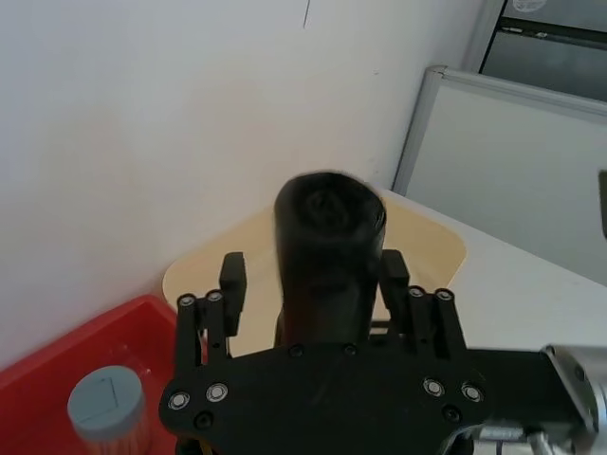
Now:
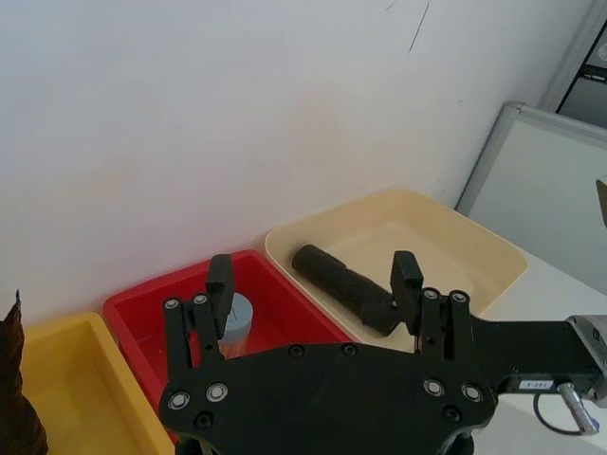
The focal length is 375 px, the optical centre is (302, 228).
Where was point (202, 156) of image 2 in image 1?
[33, 204]
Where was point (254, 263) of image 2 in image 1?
[149, 315]
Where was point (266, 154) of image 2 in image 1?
[136, 180]
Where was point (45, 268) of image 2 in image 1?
out of view
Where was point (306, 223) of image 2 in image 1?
[218, 244]
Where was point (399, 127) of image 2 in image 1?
[311, 114]
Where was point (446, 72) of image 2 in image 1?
[354, 44]
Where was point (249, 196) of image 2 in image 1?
[128, 234]
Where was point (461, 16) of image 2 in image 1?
out of view
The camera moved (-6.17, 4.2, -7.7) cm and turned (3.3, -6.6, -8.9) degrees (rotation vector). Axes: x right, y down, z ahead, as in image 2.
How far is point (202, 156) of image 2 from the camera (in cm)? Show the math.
Same point in image 1: (33, 204)
Lens distortion: small
Corrected for the turn = (33, 204) rotated by (-3.3, 6.6, 8.9) degrees = (99, 191)
Parallax in x = 99 − 202 = -103 px
Pixels from centre = 99 − 302 = -203 px
Depth = (focal length × move right − pixels from centre × move ahead) ÷ parallax = (375 × (-6.17) − (-203) × (-7.7)) ÷ (-103) = (-2313.75 − 1563.1) ÷ (-103) = -3876.85 ÷ (-103) = 37.6 cm
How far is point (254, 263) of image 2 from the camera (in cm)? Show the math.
Same point in image 1: (149, 315)
Lens distortion: small
Corrected for the turn = (149, 315) rotated by (-3.3, 6.6, 8.9) degrees = (183, 313)
Parallax in x = 183 − 254 = -71 px
Pixels from centre = 183 − 302 = -119 px
Depth = (focal length × move right − pixels from centre × move ahead) ÷ parallax = (375 × (-6.17) − (-119) × (-7.7)) ÷ (-71) = (-2313.75 − 916.3) ÷ (-71) = -3230.05 ÷ (-71) = 45.5 cm
